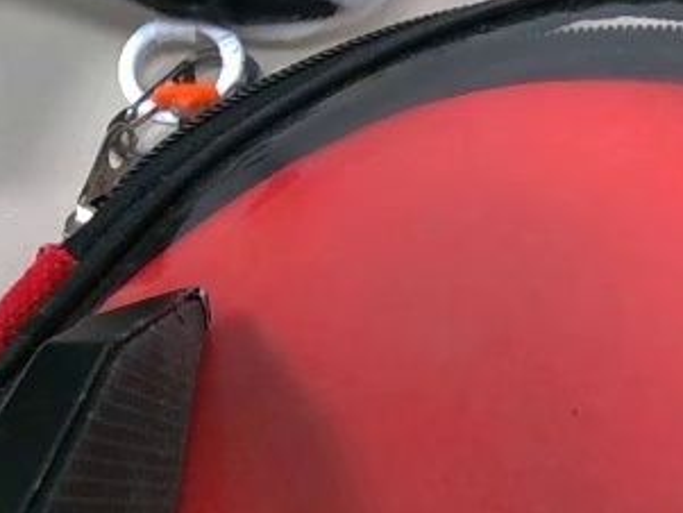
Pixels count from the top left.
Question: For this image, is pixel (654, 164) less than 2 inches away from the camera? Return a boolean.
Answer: False

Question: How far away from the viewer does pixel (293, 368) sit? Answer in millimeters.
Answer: That's 103 millimeters.

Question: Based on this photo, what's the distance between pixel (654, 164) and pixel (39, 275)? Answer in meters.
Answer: approx 0.081 meters

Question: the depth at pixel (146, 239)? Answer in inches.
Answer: I'd say 4.4 inches.

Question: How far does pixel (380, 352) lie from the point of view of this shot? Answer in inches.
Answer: I'd say 4.1 inches.

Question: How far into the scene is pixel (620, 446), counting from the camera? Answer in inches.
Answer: Looks like 3.8 inches.

